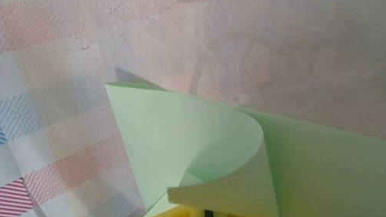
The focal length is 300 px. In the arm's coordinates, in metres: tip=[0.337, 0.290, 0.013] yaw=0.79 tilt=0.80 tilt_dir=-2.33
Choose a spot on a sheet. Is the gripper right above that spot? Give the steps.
Sheet: pixel (332, 171)
Going straight down, the gripper lands at: (216, 210)
Offset right in the picture ≈ 0.032 m
Offset up in the picture ≈ 0.035 m
Picture right, in the arm's axes = (cos(yaw), sin(yaw)) = (cos(0.79), sin(0.79)) = (0.704, 0.710)
Picture up, in the arm's axes = (-sin(yaw), cos(yaw)) = (-0.710, 0.704)
Move = offset right · picture right + offset up · picture up = 0.032 · (0.704, 0.710) + 0.035 · (-0.710, 0.704) = (-0.002, 0.047) m
New position = tip + move = (0.337, 0.290) + (-0.002, 0.047) = (0.335, 0.337) m
Distance to move = √((-0.002)² + 0.047²) = 0.047 m
Lined up (within 0.02 m)? 0.047 ≥ 0.02, so no
